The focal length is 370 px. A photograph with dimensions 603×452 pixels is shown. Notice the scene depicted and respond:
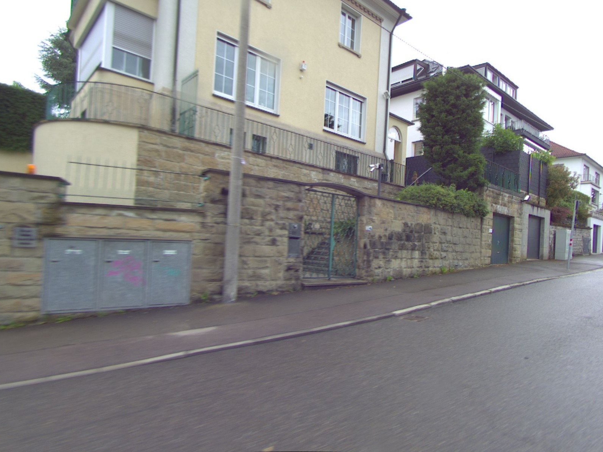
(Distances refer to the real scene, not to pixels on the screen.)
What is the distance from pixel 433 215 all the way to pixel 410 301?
562cm

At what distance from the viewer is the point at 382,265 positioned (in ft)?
35.7

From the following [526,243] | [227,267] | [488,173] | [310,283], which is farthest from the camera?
[526,243]

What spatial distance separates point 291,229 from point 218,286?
7.14ft

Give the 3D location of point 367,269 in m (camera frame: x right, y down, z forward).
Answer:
(1.84, 1.16, 10.36)

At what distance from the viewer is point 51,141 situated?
9252mm

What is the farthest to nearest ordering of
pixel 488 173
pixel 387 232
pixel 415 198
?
pixel 488 173 > pixel 415 198 > pixel 387 232

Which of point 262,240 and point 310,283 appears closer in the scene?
point 262,240

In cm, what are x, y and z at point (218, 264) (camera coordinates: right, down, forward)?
(-174, 77, 772)

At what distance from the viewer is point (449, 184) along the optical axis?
44.8 ft

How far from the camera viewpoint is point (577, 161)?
46.8m

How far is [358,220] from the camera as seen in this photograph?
10446 mm

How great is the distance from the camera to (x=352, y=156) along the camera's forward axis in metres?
15.2

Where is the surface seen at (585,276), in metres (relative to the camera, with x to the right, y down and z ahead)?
(9.56, 1.64, 12.55)

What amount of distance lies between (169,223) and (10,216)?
2.46 meters

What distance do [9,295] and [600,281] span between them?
48.0ft

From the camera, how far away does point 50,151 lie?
365 inches

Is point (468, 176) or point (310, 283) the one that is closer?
point (310, 283)

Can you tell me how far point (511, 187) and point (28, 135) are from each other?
19.5 meters

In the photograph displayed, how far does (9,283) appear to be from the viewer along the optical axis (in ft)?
19.2

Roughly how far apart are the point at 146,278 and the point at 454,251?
36.0 feet

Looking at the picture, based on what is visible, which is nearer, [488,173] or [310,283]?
[310,283]

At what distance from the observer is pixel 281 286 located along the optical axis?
8.58 meters
